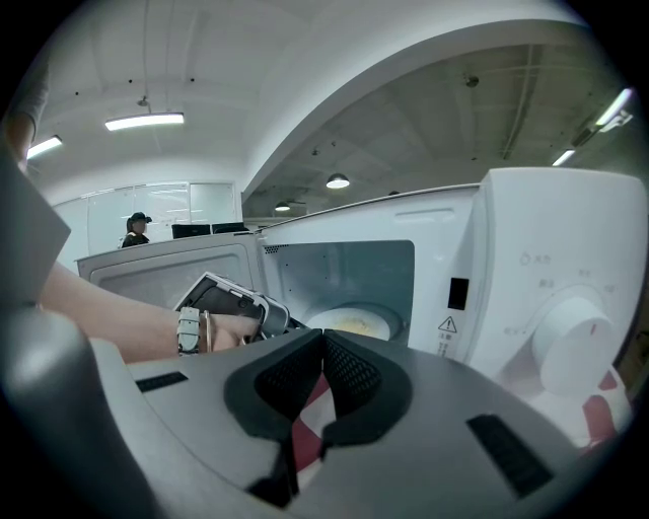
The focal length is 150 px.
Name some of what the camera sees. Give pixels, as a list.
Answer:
- round dial (573, 323)

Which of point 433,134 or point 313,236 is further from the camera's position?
point 433,134

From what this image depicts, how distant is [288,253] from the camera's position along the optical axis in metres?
0.358

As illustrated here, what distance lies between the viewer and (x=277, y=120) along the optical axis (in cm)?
159.5

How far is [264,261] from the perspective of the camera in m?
0.306

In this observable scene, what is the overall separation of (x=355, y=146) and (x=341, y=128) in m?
0.773

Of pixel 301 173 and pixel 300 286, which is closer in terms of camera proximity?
pixel 300 286

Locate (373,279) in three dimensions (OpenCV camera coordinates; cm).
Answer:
(14.1, 6.1, 42.8)

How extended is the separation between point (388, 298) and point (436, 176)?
18.846 feet

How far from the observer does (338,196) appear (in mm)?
5904

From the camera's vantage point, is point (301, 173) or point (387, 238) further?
point (301, 173)

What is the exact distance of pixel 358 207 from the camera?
13.0cm

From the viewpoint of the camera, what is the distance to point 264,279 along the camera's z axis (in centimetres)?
31.1

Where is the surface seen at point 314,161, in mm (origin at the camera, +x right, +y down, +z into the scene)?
(-276, -2726, 3901)

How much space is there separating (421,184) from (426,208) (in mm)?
5959

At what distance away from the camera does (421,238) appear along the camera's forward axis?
3.84 inches

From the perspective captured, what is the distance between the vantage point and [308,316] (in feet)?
1.138

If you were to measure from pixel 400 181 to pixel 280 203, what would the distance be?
446.8cm
